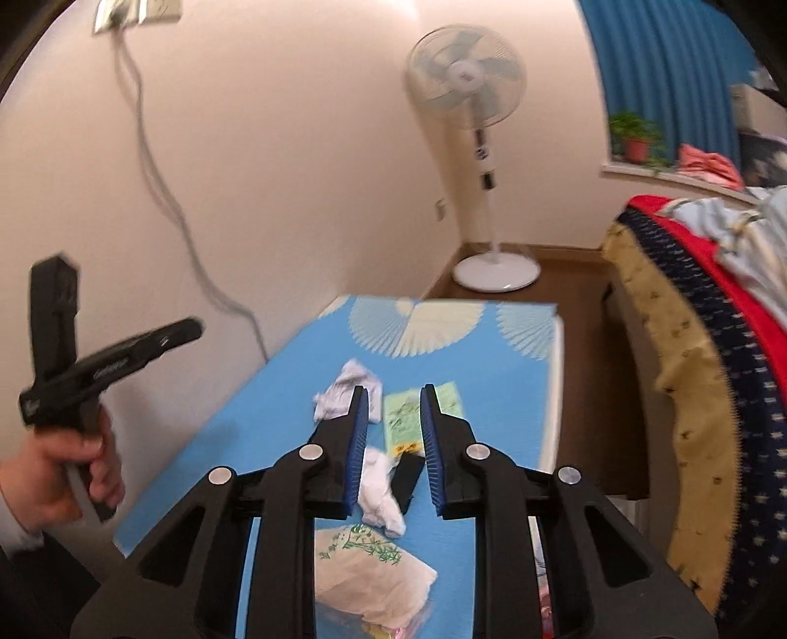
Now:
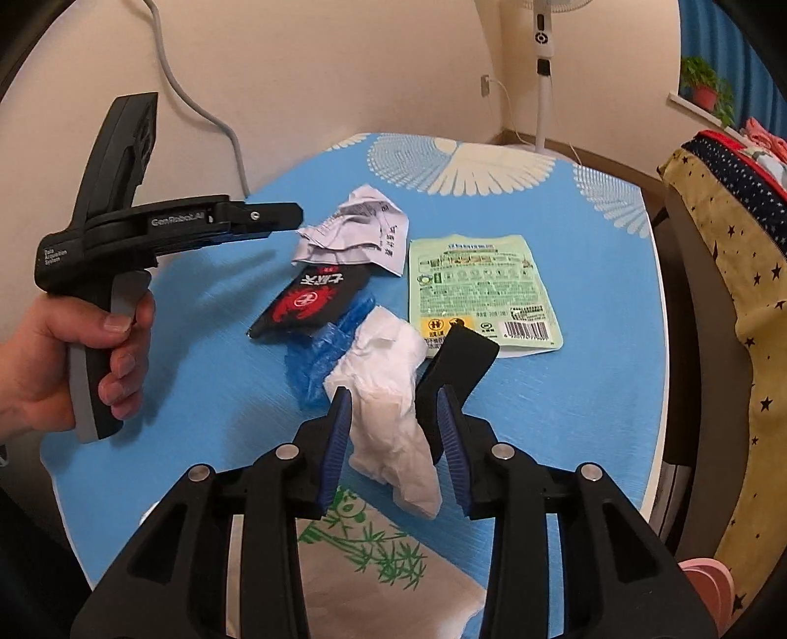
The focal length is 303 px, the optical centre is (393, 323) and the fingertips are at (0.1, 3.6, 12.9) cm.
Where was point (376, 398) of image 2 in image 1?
[370, 487]
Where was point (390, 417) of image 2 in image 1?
[378, 493]
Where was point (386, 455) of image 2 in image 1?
[378, 510]
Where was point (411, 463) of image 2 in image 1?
[390, 512]
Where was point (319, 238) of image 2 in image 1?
[328, 404]
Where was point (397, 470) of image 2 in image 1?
[383, 515]
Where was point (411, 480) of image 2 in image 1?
[391, 519]
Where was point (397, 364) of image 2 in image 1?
[378, 473]
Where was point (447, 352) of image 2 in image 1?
[403, 464]
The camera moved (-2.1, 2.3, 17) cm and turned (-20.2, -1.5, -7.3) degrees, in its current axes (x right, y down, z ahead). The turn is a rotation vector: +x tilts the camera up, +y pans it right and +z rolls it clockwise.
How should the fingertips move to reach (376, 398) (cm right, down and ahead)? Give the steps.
In image 1: (370, 487)
Lens distortion: too large to triangulate
Depth ≈ 12.8 cm
Right of the camera = (x − centre x) × depth ÷ focal length = (376 − 393) × 12.8 ÷ 303 = -0.7 cm
Down from the camera = (y − centre y) × depth ÷ focal length = (398 − 323) × 12.8 ÷ 303 = 3.2 cm
Offset = (right, down, depth) − fingertips = (-0.7, 3.2, 12.8) − (0.1, 3.6, 12.9) = (-0.8, -0.4, -0.1) cm
Would the fingertips close on that exact spot? yes
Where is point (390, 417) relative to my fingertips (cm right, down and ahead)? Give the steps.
In image 1: (378, 493)
Lens distortion: too large to triangulate
Depth ≈ 12.4 cm
Right of the camera ≈ -0.1 cm
Down from the camera ≈ 4.0 cm
Offset = (right, down, depth) − fingertips = (-0.1, 4.0, 12.4) − (0.1, 3.6, 12.9) = (-0.2, 0.4, -0.5) cm
Would the fingertips close on that exact spot? yes
